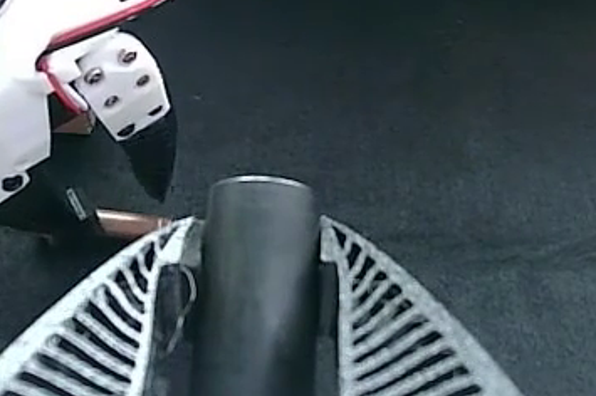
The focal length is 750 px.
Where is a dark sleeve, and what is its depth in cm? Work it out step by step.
Pixel: (256, 292)
Edges: (198, 298), (319, 307)
Size in pixels = sqrt((319 - 198)**2 + (307 - 298)**2) = 121 px
Real size ~ 2.0 cm
Depth = focal length * real size / size in pixels = 750 * 2.0 / 121 = 12.4 cm
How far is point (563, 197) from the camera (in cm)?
30.7
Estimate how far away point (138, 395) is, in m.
0.092
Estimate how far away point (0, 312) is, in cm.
26.2
